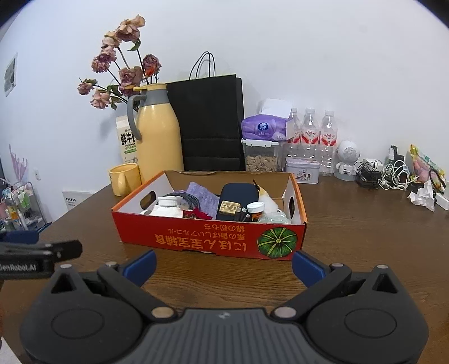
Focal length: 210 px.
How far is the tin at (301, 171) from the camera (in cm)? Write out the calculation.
Actual size ≈ 7.6 cm
Endpoints: (300, 183), (303, 158)
Size in the image = √((303 − 300)² + (183 − 158)²) = 25 px
Depth = focal length × actual size / size in the image = 210 × 7.6 / 25 = 63.8 cm
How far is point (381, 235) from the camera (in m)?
0.340
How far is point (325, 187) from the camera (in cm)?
57.3
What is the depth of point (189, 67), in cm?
64.6
